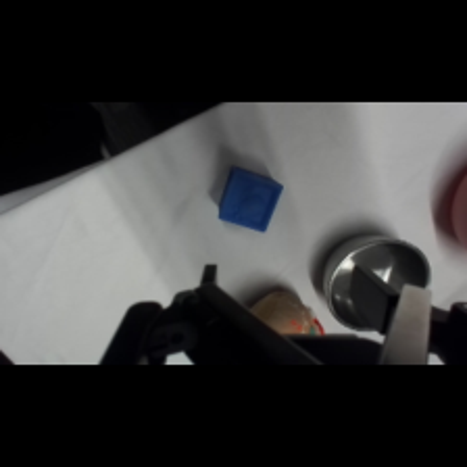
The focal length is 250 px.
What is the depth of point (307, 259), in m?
0.35
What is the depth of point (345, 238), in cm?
34.4
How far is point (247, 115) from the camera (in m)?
0.29
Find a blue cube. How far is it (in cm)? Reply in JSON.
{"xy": [251, 197], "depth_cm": 27.1}
